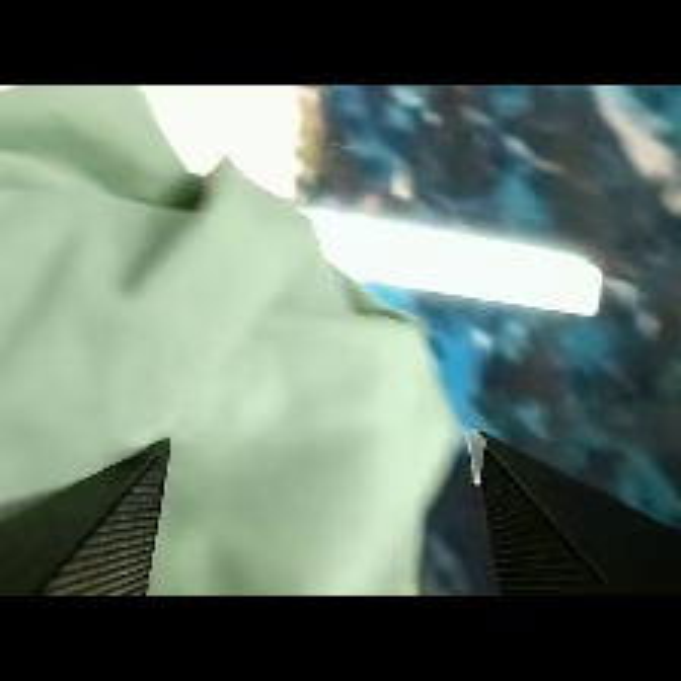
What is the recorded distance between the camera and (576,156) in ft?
0.919

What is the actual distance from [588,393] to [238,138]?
0.165 metres

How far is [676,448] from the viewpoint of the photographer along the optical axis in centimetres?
29.4

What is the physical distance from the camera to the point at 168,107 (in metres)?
0.240

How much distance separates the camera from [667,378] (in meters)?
0.294

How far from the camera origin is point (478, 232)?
0.893ft

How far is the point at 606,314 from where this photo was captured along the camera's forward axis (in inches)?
11.31

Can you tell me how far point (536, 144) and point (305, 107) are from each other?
0.090 meters

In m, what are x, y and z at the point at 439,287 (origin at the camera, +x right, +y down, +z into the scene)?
(0.045, -0.024, 0.270)

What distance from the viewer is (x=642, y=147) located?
11.29 inches

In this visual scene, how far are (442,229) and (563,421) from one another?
89 millimetres

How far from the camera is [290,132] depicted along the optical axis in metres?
0.252

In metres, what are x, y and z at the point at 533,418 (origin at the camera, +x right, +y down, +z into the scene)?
(0.083, 0.025, 0.282)

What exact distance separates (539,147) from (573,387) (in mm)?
93

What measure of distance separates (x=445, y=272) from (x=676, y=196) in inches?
4.08

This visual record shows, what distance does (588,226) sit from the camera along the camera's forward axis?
283 mm

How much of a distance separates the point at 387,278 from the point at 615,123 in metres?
0.111

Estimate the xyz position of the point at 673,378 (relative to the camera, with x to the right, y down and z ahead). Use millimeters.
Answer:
(144, 11, 295)
